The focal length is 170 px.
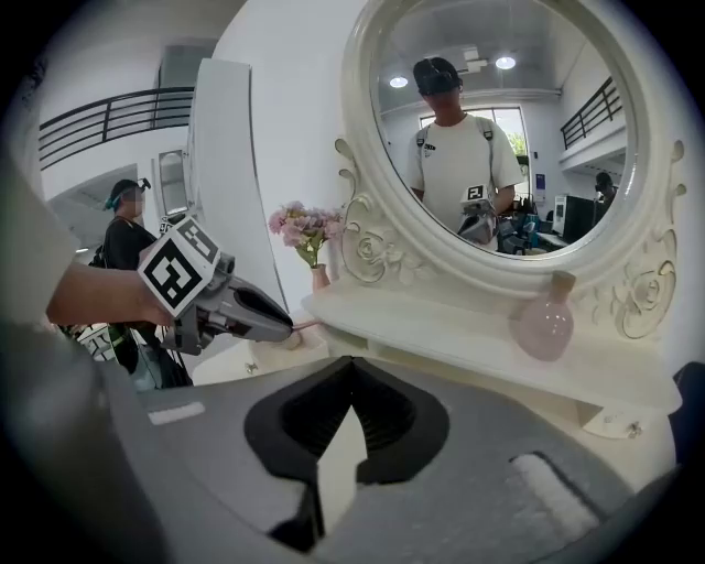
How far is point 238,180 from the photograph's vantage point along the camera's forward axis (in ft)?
1.878

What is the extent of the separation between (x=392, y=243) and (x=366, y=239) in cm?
5.3

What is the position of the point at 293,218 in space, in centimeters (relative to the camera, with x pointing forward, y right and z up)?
(32.1, -12.1, 12.5)

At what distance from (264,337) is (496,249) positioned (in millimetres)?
349

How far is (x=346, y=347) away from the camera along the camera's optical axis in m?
0.341

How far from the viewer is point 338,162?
12.01 inches

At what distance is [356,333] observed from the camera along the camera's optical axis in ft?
0.855

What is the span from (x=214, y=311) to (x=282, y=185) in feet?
1.692

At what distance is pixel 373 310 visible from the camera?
30.3 centimetres

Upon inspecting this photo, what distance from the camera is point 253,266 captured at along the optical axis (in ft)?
2.348

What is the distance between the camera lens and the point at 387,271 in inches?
13.13

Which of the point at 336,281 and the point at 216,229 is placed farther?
the point at 216,229

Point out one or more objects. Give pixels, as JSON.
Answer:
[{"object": "oval mirror", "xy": [497, 120]}]

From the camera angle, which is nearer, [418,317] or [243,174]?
[418,317]

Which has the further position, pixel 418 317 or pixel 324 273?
pixel 324 273

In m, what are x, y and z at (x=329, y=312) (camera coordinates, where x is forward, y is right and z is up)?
(0.315, -0.043, -0.064)

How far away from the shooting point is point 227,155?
1.647 ft

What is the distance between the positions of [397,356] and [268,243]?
74.2cm
